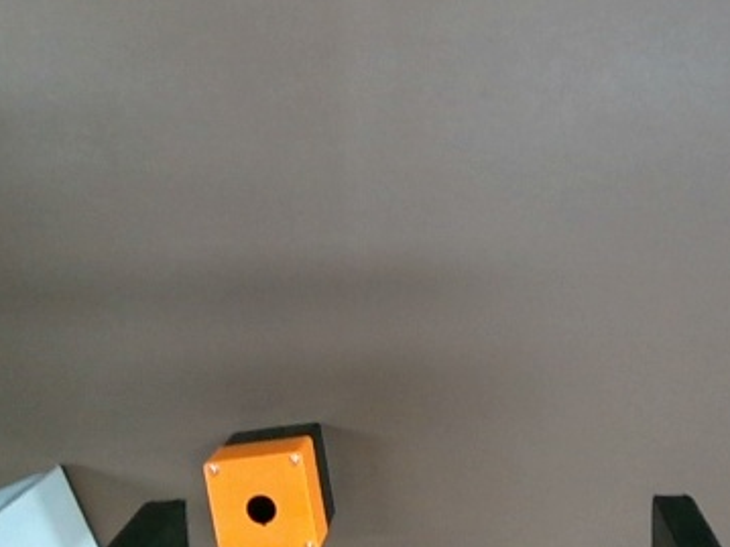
How far would my fingertips travel in a straight line to get to the orange box at pixel x=267, y=476? Answer in centimeters. -> 43.4 cm.
